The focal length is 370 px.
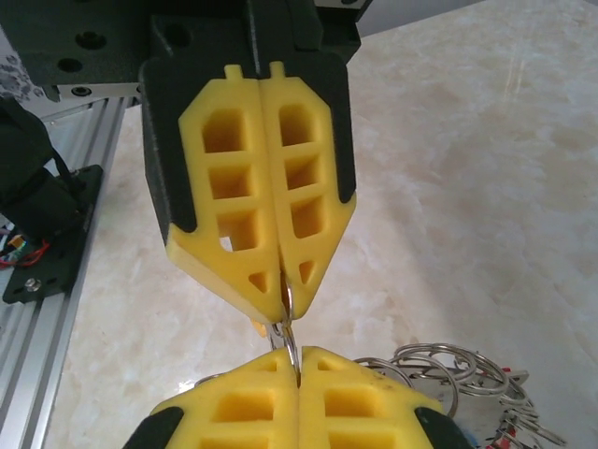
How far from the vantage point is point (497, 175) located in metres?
0.344

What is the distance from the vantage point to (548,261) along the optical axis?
279mm

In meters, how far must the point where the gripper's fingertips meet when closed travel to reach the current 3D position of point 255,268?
0.028

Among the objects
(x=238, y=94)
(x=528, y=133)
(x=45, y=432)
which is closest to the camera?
(x=238, y=94)

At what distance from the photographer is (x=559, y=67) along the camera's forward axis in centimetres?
43.3

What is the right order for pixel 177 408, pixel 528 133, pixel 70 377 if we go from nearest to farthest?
pixel 177 408 < pixel 70 377 < pixel 528 133

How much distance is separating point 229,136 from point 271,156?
1.2 centimetres

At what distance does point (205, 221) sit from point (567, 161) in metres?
0.375

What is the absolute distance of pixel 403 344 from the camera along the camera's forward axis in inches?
10.27

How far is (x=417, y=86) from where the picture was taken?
469 mm

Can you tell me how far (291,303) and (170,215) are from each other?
0.039m

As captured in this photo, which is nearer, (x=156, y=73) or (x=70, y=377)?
(x=156, y=73)

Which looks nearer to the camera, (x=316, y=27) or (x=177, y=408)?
(x=177, y=408)

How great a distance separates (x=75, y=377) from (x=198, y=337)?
0.106 metres

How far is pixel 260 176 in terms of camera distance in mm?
89

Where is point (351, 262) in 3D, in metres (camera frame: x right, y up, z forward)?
(0.045, -0.029, 0.315)

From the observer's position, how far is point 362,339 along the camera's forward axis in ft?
0.885

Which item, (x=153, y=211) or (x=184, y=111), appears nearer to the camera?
(x=184, y=111)

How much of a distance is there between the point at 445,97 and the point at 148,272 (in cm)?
38.8

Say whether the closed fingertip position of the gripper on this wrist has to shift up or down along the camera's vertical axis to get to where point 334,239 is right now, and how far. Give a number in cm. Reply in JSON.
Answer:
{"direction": "up", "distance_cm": 3.2}

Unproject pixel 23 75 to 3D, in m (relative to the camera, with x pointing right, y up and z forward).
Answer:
(-0.444, 0.247, 0.586)

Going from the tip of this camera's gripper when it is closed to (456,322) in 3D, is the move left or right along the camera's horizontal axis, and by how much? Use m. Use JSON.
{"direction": "right", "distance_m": 0.112}

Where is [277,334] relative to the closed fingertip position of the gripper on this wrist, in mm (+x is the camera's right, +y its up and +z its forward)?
(-7, 6, 9)

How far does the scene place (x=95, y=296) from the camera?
34.8cm

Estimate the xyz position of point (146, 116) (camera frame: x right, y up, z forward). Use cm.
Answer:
(-3.3, 2.4, 7.9)

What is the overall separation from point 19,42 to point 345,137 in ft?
0.261

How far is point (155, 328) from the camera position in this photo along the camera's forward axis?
31.1cm
